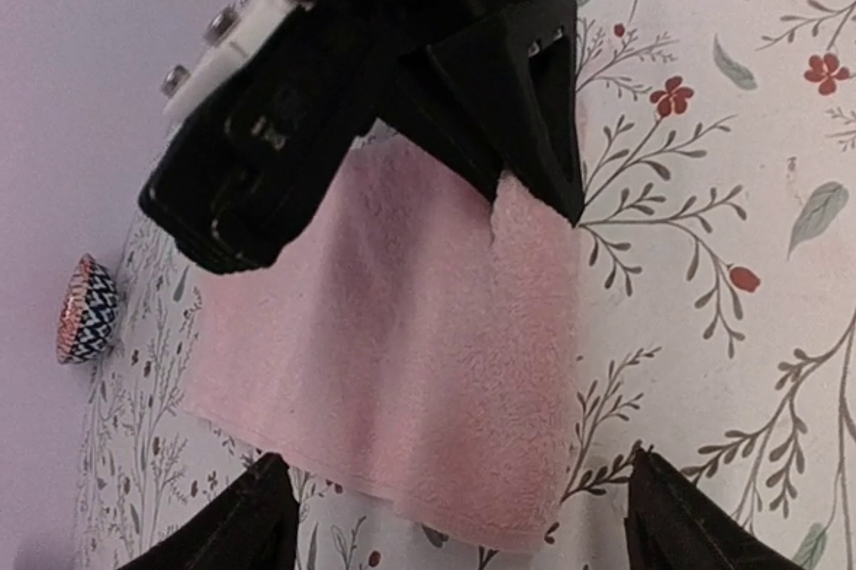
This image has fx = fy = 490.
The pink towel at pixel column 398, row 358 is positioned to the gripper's left.
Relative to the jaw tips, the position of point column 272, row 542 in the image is lower.
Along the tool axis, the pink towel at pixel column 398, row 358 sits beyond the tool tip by 3.7 inches.
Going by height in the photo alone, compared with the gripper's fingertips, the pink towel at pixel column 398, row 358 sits higher.
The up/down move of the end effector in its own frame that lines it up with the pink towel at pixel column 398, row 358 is 1.7 inches down.
